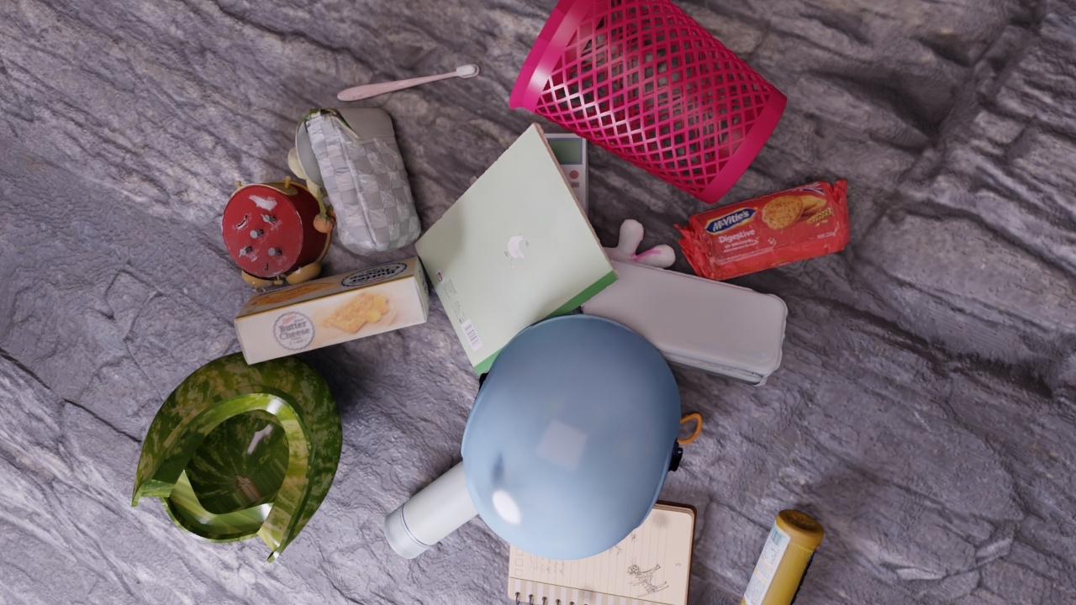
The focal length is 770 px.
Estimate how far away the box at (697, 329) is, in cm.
83.4
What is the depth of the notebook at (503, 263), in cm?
84.0
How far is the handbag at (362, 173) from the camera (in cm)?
89.5
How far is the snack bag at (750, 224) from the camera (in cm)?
80.7
